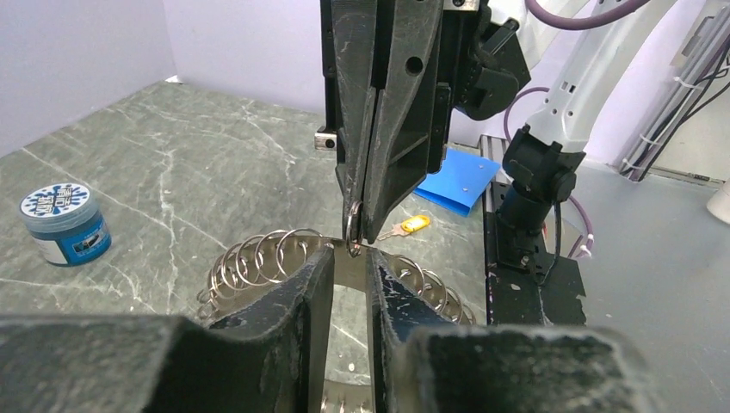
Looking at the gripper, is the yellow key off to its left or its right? right
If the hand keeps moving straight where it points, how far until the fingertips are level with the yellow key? about 24.5 cm
